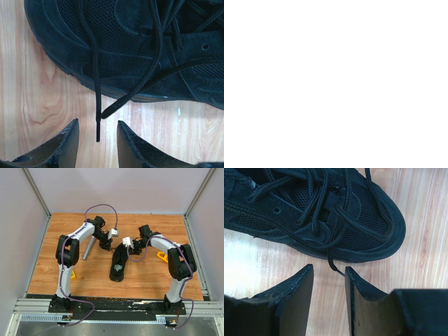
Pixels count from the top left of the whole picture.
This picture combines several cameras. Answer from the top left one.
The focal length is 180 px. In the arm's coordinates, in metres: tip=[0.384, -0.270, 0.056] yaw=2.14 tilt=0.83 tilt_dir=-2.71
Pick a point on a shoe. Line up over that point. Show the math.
Shoe: pixel (120, 37)
Where the gripper would land: (91, 116)
Error right in the picture ≈ 0.010 m
Error up in the picture ≈ 0.064 m
Picture right, in the arm's axes = (cos(yaw), sin(yaw)) = (cos(2.14), sin(2.14)) = (-0.539, 0.842)
Picture up, in the arm's axes = (-sin(yaw), cos(yaw)) = (-0.842, -0.539)
Move = error right · picture right + error up · picture up = 0.010 · (-0.539, 0.842) + 0.064 · (-0.842, -0.539) = (-0.059, -0.026) m
Goal = tip + move = (0.384, -0.270) + (-0.059, -0.026) = (0.325, -0.296) m
Length of the move = √((-0.059)² + (-0.026)²) = 0.064 m
Already lined up (within 0.02 m)? 0.064 ≥ 0.02, so no
